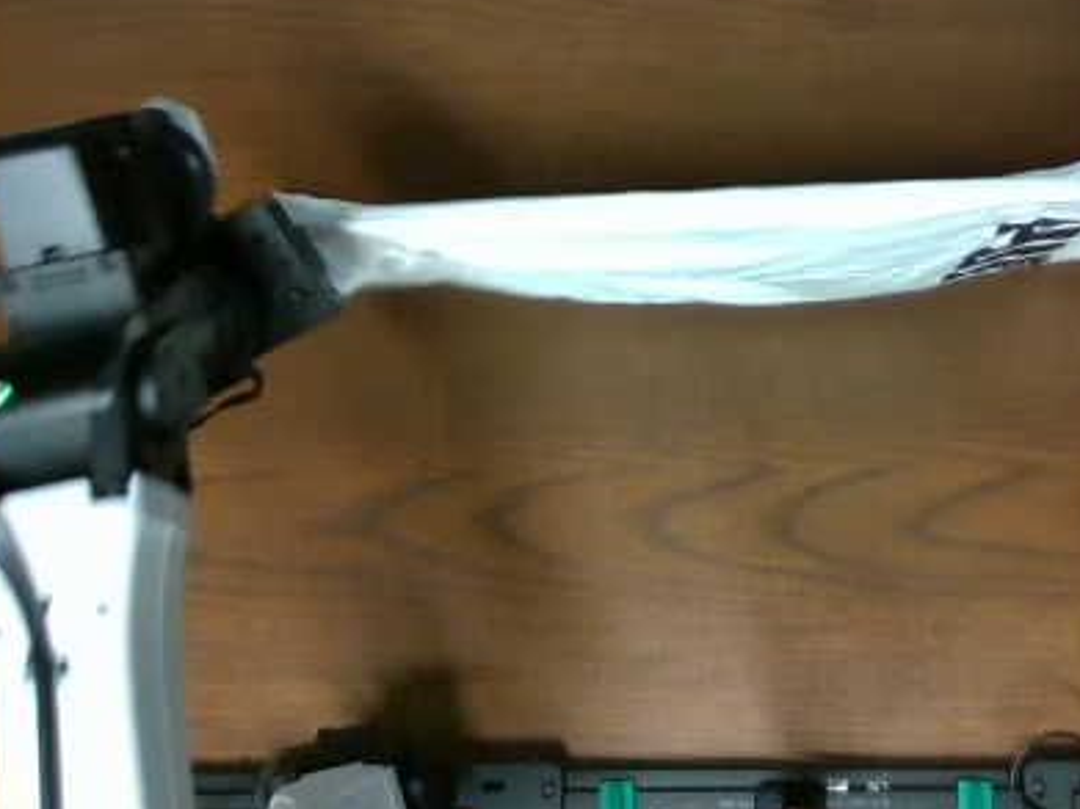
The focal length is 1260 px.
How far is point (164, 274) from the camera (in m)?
0.551
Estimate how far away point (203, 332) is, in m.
0.537
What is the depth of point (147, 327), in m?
0.471
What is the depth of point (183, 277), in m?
0.554
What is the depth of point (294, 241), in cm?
60.1
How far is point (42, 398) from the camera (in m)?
0.435
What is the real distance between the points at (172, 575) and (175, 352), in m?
0.083
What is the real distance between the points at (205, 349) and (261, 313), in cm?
5.7
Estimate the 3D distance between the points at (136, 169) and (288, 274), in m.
0.109
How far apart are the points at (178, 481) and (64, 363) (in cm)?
6.0
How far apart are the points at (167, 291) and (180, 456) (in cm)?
9.2
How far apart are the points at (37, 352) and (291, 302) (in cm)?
17.0
